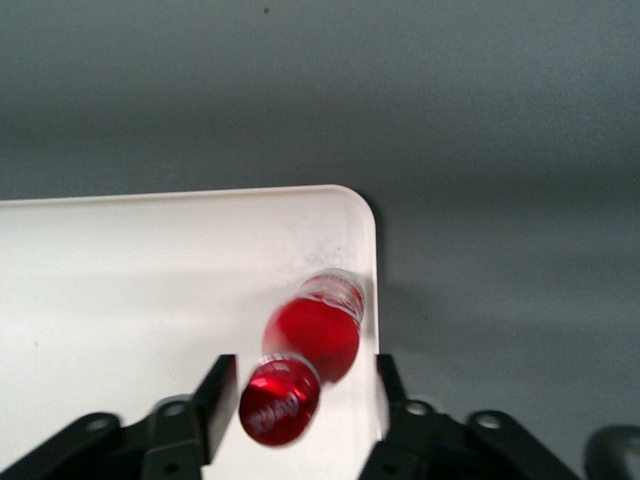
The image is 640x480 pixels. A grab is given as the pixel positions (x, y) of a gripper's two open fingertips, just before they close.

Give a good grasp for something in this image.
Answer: [[235, 351], [346, 398]]

